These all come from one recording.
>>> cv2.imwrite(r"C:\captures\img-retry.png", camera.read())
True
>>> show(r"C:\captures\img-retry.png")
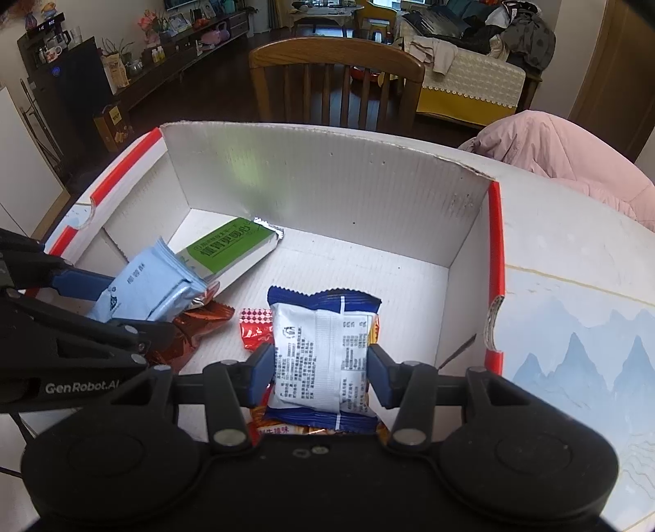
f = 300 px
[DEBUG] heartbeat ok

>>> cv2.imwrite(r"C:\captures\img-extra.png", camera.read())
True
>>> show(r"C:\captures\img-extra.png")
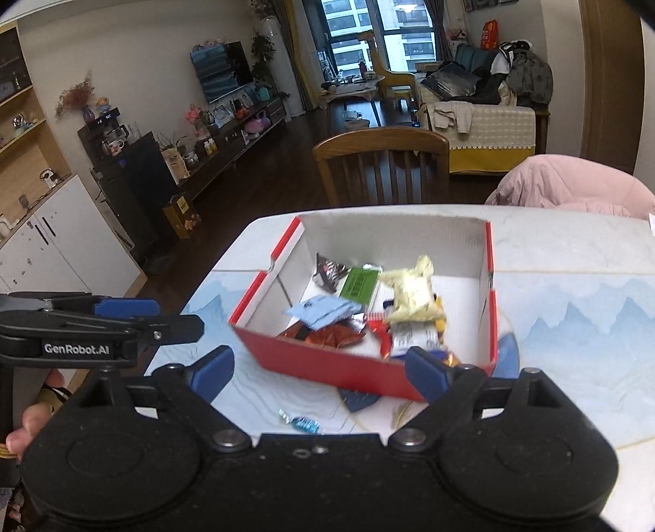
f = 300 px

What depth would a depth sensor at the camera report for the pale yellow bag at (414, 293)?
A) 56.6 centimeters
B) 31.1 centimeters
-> B)
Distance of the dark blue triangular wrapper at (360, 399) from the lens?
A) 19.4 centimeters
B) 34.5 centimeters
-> B)
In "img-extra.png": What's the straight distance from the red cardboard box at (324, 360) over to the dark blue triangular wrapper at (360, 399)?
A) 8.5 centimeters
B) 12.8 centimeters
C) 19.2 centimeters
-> A)
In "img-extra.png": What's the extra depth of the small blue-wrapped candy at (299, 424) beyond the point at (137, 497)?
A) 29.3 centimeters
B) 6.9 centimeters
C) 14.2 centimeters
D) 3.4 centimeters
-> A)
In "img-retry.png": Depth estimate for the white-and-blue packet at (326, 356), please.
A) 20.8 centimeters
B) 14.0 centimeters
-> B)
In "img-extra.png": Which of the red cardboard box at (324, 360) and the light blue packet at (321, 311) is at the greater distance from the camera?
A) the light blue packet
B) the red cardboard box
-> A)
